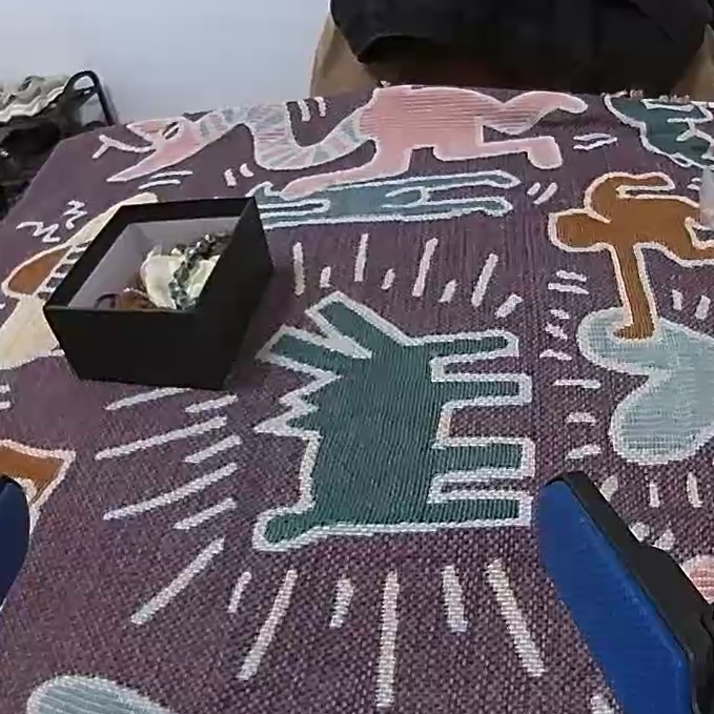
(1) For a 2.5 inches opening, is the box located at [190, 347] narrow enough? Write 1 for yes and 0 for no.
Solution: 0
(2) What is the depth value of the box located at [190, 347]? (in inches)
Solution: It's 14.1 inches away.
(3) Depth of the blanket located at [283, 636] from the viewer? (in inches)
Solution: It's roughly 9.8 inches from the lens.
